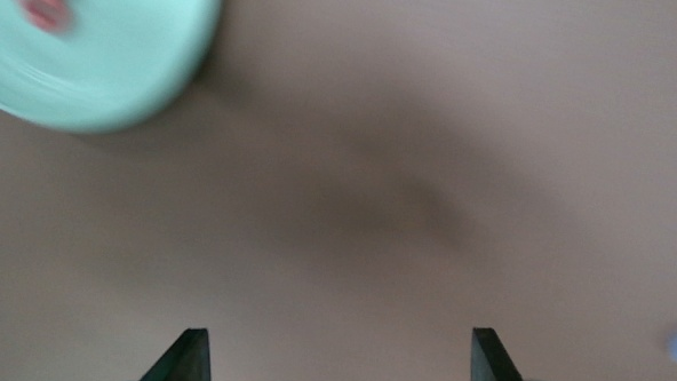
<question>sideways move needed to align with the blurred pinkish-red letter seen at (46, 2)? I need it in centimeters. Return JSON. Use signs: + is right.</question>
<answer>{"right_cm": -18.3}</answer>
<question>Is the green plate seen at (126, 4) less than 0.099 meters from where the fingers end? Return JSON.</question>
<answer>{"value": false}</answer>
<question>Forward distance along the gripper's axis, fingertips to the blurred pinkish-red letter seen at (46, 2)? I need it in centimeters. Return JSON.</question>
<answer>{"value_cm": 11.2}</answer>
